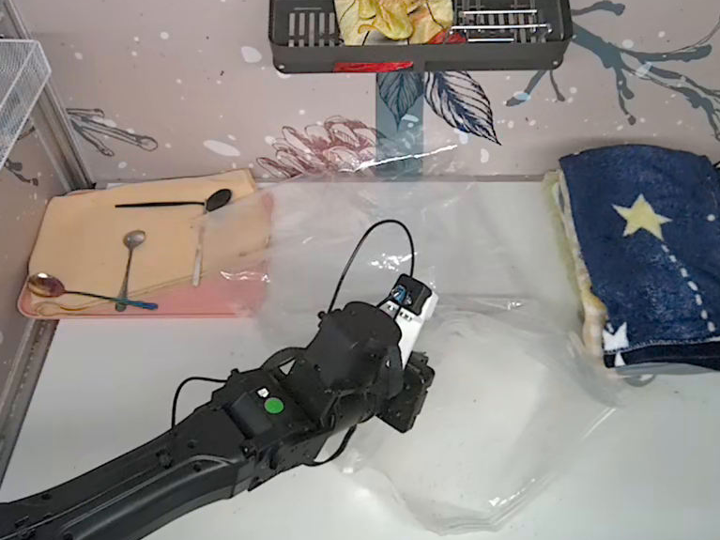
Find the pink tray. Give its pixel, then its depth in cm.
(191, 243), 114.6 cm
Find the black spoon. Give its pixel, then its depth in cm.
(217, 199), 120.6 cm
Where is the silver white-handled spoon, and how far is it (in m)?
(204, 215), 1.170 m
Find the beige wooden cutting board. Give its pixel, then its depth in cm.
(194, 226), 116.7 cm
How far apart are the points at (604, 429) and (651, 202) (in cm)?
33.2
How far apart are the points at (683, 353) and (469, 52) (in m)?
0.48
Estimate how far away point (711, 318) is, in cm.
85.1
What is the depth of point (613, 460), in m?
0.90
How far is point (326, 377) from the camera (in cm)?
57.2
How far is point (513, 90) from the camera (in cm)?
116.8
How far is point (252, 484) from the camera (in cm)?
53.7
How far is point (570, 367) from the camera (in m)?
0.94
